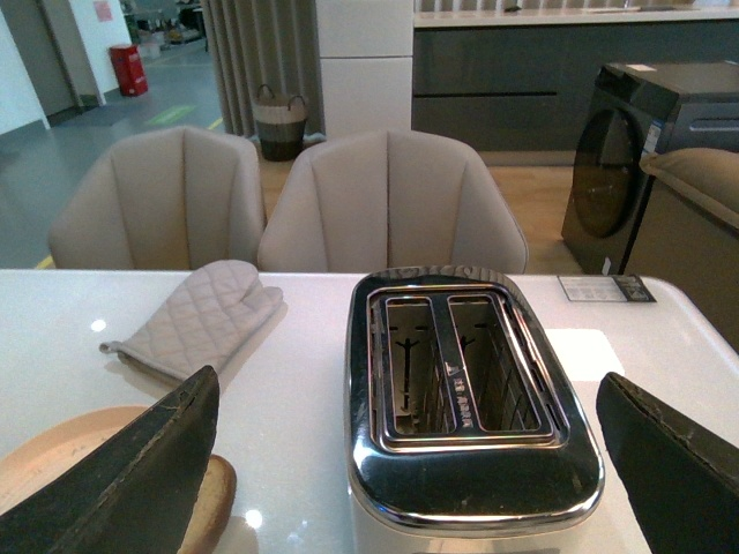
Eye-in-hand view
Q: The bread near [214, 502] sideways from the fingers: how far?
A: Left: 0.136 m.
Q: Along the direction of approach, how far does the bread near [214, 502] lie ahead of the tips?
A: 0.157 m.
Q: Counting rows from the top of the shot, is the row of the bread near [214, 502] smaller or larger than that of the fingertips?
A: Larger.
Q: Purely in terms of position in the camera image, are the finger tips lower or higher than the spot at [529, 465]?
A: Higher.
